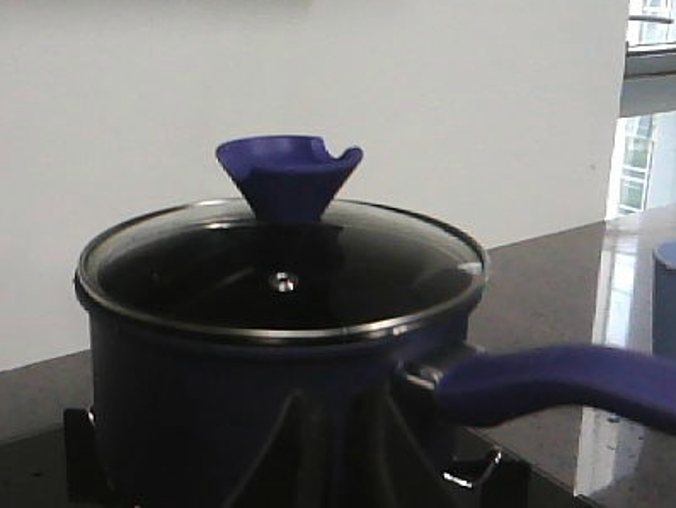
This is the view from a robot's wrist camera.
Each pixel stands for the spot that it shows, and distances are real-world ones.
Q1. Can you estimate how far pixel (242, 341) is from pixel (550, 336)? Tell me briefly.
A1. About 41.6 centimetres, straight-line.

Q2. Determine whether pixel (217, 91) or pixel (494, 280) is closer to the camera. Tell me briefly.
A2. Pixel (217, 91).

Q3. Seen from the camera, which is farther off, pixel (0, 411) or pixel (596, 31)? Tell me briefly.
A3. pixel (596, 31)

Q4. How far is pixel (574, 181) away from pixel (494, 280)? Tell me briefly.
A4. That's roughly 22.5 centimetres.

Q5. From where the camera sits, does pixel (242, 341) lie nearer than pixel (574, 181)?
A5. Yes

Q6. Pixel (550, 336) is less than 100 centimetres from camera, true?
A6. Yes

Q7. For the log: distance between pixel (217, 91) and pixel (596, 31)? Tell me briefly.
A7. That's roughly 44.6 centimetres.

